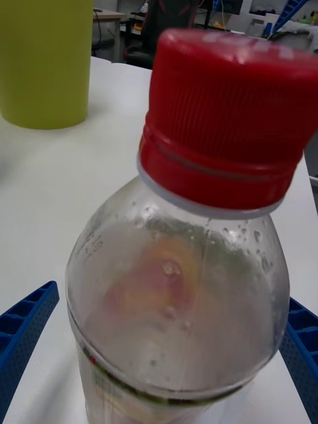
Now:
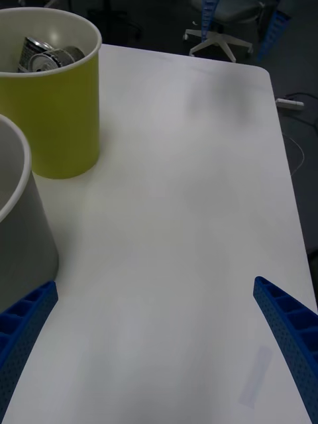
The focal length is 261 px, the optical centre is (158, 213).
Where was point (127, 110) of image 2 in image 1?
[133, 100]
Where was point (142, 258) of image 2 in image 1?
[85, 208]
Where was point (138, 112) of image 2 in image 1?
[144, 102]
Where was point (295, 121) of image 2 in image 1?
out of view
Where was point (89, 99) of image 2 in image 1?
[75, 24]
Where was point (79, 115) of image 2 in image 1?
[59, 38]
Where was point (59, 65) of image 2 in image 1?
out of view
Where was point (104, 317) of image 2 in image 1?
out of view
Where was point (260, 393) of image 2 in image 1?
out of view
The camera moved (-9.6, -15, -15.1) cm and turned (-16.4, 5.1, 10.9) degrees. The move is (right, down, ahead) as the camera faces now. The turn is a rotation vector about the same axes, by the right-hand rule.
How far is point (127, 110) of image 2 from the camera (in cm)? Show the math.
In image 1: (133, 100)
Lens distortion: small
Corrected for the turn = (133, 100) rotated by (16.4, -5.1, -10.9) degrees = (68, 4)
Shift in y = 4 - 110 = -106 px
Pixels from centre = 4 - 213 = -209 px
Depth = (focal length * move down - pixels from centre * move ahead) / shift = (261 * (-15) - (-209) * (-15.1)) / (-106) = (-3915 - 3155.9) / (-106) = -7070.9 / (-106) = 66.7 cm
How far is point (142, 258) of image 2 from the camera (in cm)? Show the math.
In image 1: (85, 208)
Lens distortion: small
Corrected for the turn = (85, 208) rotated by (16.4, -5.1, -10.9) degrees = (49, 147)
Shift in y = 147 - 258 = -111 px
Pixels from centre = 147 - 213 = -66 px
Depth = (focal length * move down - pixels from centre * move ahead) / shift = (261 * (-15) - (-66) * (-15.1)) / (-111) = (-3915 - 996.6) / (-111) = -4911.6 / (-111) = 44.2 cm
